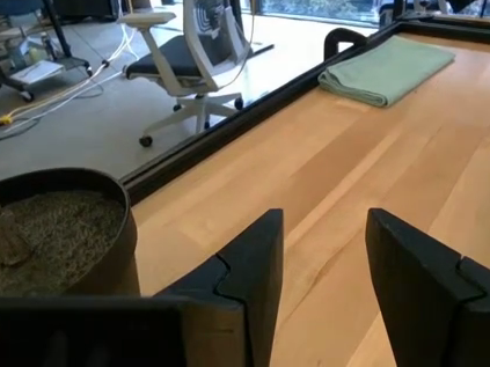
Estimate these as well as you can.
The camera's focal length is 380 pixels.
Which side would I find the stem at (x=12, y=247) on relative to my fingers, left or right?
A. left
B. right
A
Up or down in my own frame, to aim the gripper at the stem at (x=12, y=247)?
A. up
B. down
B
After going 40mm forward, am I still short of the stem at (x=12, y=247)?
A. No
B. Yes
B
